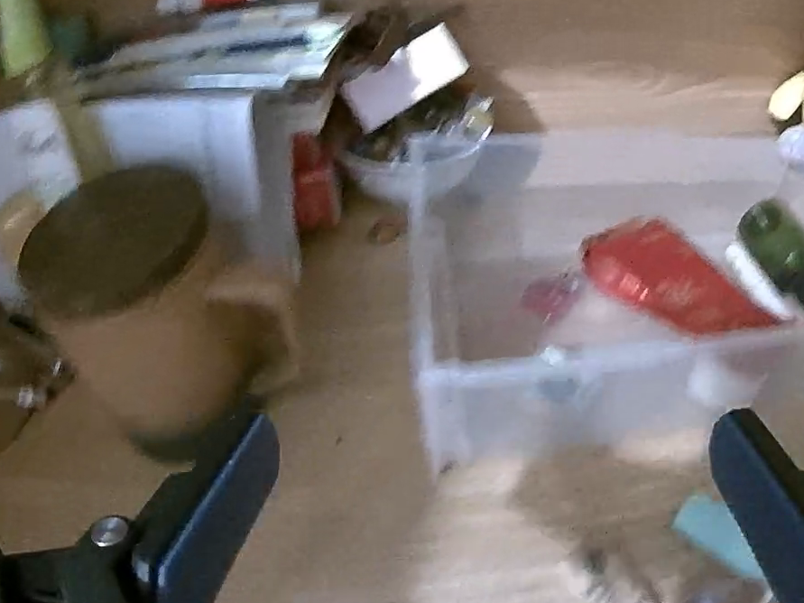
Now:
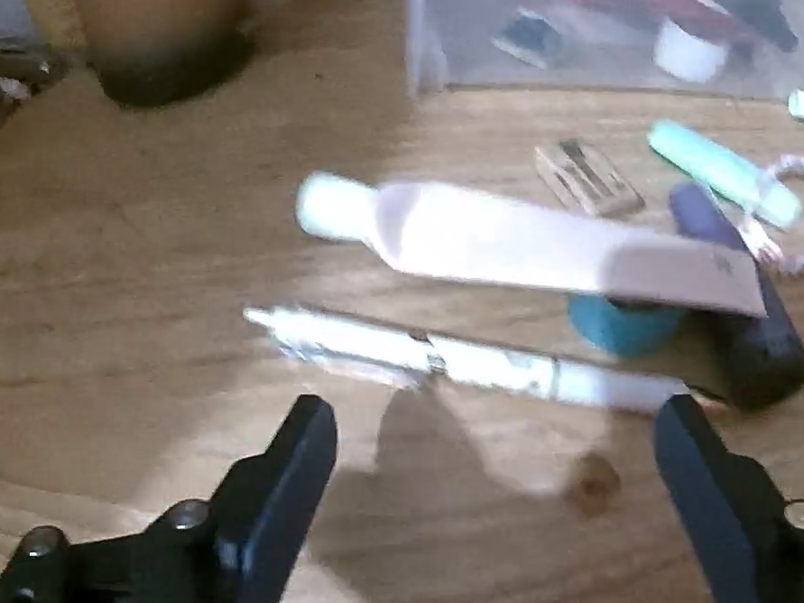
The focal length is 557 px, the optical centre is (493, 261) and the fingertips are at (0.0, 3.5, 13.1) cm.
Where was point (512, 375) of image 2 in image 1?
out of view
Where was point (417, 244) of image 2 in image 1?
out of view
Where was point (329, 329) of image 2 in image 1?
out of view
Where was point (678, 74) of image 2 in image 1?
[708, 403]
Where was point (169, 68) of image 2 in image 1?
[182, 441]
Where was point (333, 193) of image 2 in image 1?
out of view
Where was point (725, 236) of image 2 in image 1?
out of view
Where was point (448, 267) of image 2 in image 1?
out of view
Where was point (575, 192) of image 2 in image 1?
out of view
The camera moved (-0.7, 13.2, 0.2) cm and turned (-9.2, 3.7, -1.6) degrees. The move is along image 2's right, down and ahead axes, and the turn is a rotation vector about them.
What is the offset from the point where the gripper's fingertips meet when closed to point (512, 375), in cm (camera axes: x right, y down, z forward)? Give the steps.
In image 1: out of view, so can't triangulate
Depth: about 15.0 cm
Right of the camera = (x - centre x) * depth / focal length = (512 - 493) * 15.0 / 557 = 0.5 cm
Down from the camera = (y - centre y) * depth / focal length = (375 - 261) * 15.0 / 557 = 3.1 cm
From the fingertips = (right, down, depth) - fingertips = (0.5, 3.1, 15.0) - (0.0, 3.5, 13.1) = (0.5, -0.4, 1.9) cm
Would closing now pinch that exact spot? no
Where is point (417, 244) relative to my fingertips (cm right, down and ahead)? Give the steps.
In image 1: out of view, so can't triangulate
Depth: about 16.9 cm
Right of the camera = (x - centre x) * depth / focal length = (417 - 493) * 16.9 / 557 = -2.3 cm
Down from the camera = (y - centre y) * depth / focal length = (244 - 261) * 16.9 / 557 = -0.5 cm
From the fingertips = (right, down, depth) - fingertips = (-2.3, -0.5, 16.9) - (0.0, 3.5, 13.1) = (-2.3, -4.0, 3.8) cm
Would closing now pinch that exact spot? no
